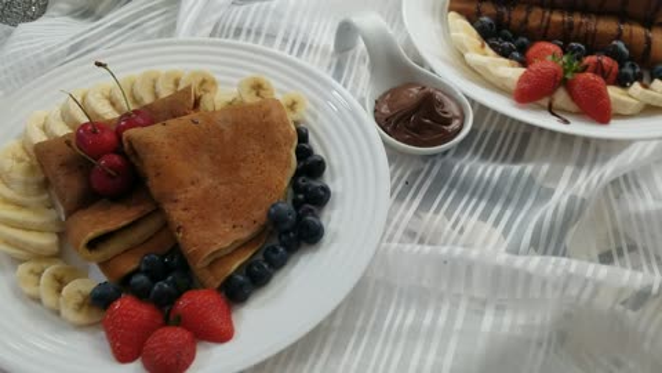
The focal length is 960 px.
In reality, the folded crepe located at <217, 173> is 100 mm wide.
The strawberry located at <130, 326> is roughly 36 mm across.
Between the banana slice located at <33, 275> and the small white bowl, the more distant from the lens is the small white bowl.
